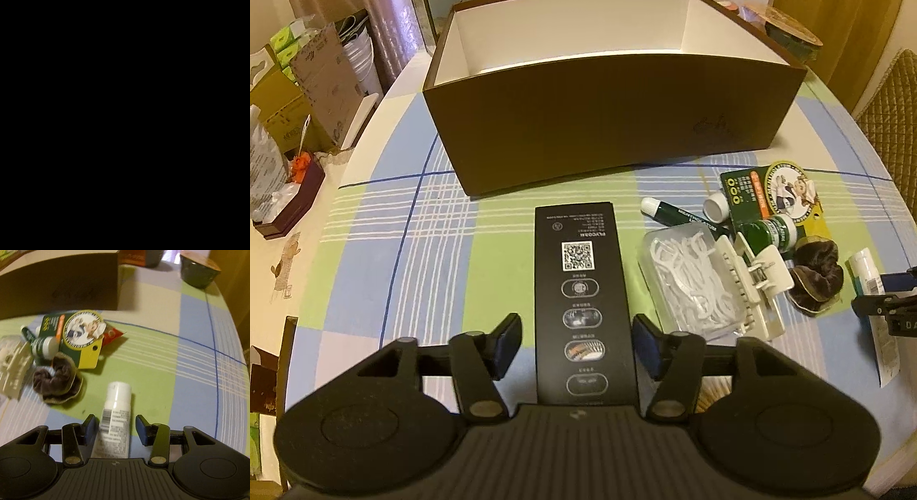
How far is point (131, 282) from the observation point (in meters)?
0.31

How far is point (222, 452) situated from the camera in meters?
0.05

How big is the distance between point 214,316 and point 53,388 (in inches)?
13.76

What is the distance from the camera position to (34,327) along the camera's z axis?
234mm

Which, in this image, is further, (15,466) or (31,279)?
(31,279)

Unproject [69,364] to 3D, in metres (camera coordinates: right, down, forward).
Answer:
(-0.062, -0.012, 0.154)

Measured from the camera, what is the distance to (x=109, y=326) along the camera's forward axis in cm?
20.3

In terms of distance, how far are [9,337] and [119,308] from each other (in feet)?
0.69

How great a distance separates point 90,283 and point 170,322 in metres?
0.15

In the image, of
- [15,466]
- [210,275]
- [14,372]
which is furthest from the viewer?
[210,275]

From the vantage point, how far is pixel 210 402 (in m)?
0.18

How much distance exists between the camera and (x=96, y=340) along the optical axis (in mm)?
188

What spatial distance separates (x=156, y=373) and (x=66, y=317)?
15.8 cm

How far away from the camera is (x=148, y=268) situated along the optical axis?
37.4 cm

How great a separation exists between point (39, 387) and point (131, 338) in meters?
0.15

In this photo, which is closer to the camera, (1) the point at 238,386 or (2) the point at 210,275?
(1) the point at 238,386

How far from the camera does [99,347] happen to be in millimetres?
185

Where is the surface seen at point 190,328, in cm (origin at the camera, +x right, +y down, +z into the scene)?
(12.3, -8.7, 24.4)

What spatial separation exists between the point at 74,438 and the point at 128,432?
0.196ft

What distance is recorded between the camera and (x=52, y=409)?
0.16 m

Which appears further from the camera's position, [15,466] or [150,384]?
[150,384]

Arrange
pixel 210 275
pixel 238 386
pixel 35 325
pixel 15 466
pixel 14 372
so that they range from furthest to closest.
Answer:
pixel 210 275 → pixel 35 325 → pixel 238 386 → pixel 14 372 → pixel 15 466

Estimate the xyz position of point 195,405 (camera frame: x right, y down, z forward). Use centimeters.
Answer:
(9.5, 4.0, 17.6)
